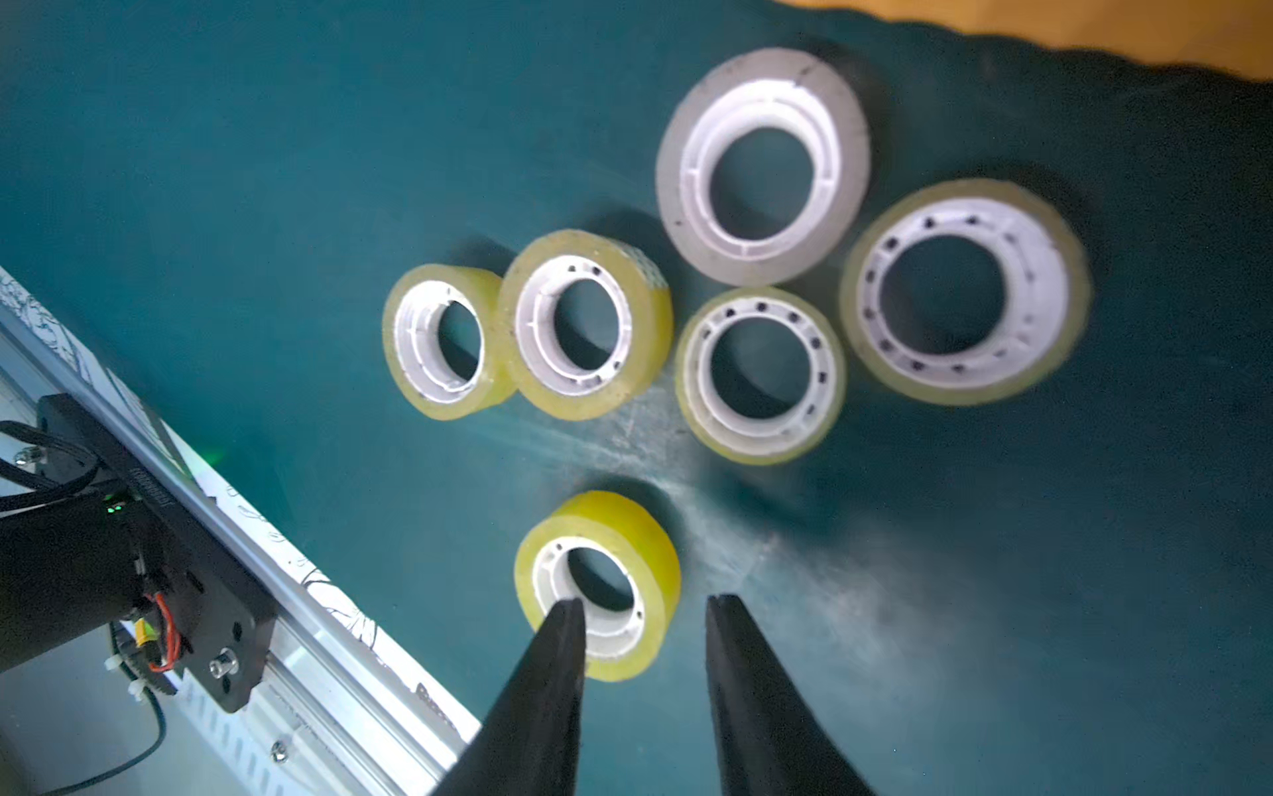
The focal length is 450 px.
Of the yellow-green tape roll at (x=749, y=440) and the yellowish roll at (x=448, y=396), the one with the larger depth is the yellowish roll.
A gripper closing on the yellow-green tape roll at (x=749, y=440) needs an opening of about 1.6 inches.
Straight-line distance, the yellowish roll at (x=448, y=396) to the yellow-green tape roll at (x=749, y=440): 3.7 inches.
